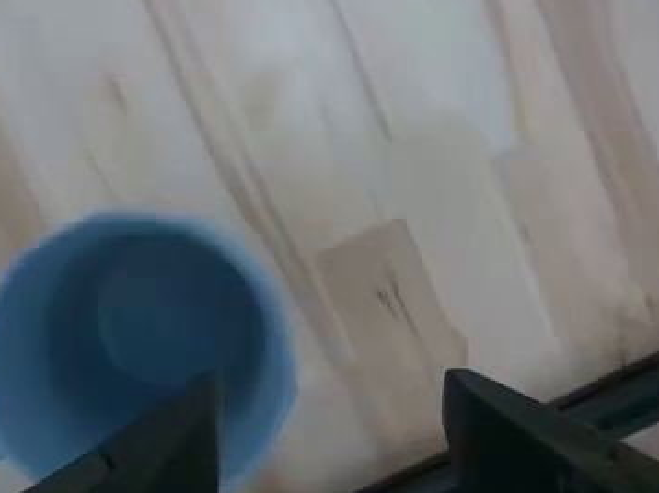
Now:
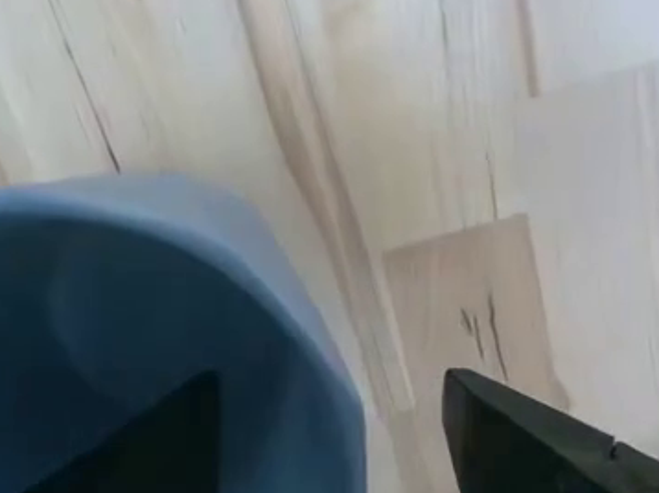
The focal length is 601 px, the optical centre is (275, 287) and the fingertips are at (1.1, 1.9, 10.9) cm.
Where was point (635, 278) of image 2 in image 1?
[486, 248]
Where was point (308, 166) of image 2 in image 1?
[251, 205]
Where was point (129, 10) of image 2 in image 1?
[119, 120]
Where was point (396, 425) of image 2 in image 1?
[346, 376]
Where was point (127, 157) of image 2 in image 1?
[127, 201]
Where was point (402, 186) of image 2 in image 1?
[316, 212]
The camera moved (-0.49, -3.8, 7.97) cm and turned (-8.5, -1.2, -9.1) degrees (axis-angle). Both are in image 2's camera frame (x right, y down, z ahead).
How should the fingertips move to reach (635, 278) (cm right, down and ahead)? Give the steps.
In image 1: (486, 248)
Lens distortion: small
With the camera's turn undone = (486, 248) rotated by (8.5, 1.2, 9.1) degrees = (515, 193)
Shift in x = 515 − 635 = -120 px
Pixels from centre = 515 − 275 = 240 px
Depth = (focal length × move right − pixels from centre × move ahead) / shift = (601 × (-0.49) − 240 × 7.97) / (-120) = (-294.49 − 1912.8) / (-120) = -2207.29 / (-120) = 18.4 cm
Right of the camera = (x − centre x) × depth / focal length = (635 − 275) × 18.4 / 601 = 11.0 cm
Down from the camera = (y − centre y) × depth / focal length = (278 − 287) × 18.4 / 601 = -0.3 cm
Offset = (right, down, depth) − fingertips = (11.0, -0.3, 18.4) − (1.1, 1.9, 10.9) = (9.9, -2.2, 7.5) cm
If I closed now, would that point be between the fingertips? no
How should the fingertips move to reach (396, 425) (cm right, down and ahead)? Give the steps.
In image 1: (346, 376)
Lens distortion: small
With the camera's turn undone = (346, 376) rotated by (8.5, 1.2, 9.1) degrees = (350, 298)
Shift in y = 298 − 425 = -127 px
Pixels from centre = 298 − 287 = 11 px
Depth = (focal length × move down − pixels from centre × move ahead) / shift = (601 × (-3.8) − 11 × 7.97) / (-127) = (-2283.8 − 87.67) / (-127) = -2371.47 / (-127) = 18.7 cm
Right of the camera = (x − centre x) × depth / focal length = (396 − 275) × 18.7 / 601 = 3.8 cm
Down from the camera = (y − centre y) × depth / focal length = (425 − 287) × 18.7 / 601 = 4.3 cm
Offset = (right, down, depth) − fingertips = (3.8, 4.3, 18.7) − (1.1, 1.9, 10.9) = (2.7, 2.4, 7.8) cm
If I closed now, would that point be between the fingertips? no
